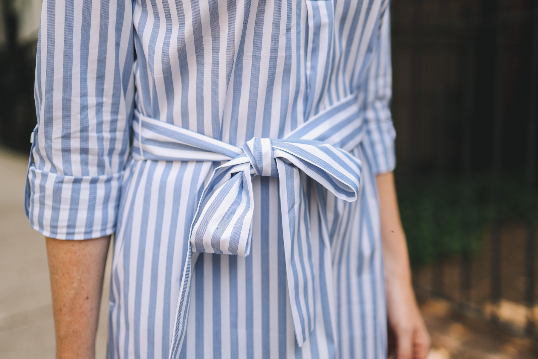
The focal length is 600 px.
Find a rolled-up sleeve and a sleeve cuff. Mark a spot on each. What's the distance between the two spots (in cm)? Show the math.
Rolled-up sleeve: at (379, 106), depth ≈ 94.0 cm
Sleeve cuff: at (72, 204), depth ≈ 73.1 cm
Offset across the image ≈ 43.4 cm
Depth offset = 94.0 − 73.1 = 20.9 cm
Straight-line distance = √(offset across the image² + depth offset²) = √(43.4² + 20.9²) = 48.2 cm
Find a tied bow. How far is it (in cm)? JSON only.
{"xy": [238, 208], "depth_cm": 71.2}
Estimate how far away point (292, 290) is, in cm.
72.8
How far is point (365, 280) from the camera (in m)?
0.852
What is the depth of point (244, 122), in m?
0.746
